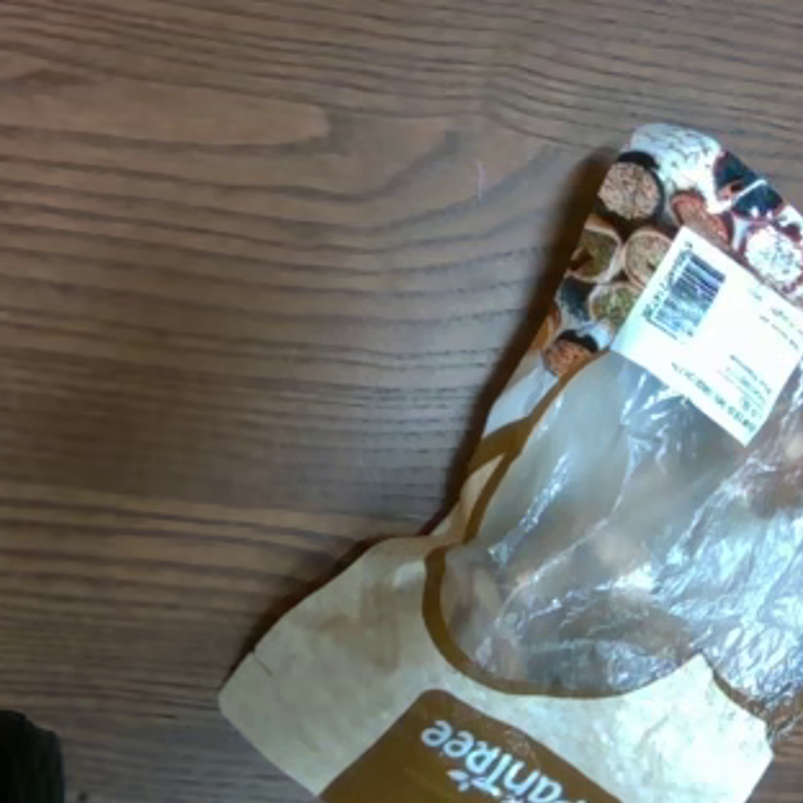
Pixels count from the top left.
The white label @ [716, 333] is roughly 4.4 cm across.
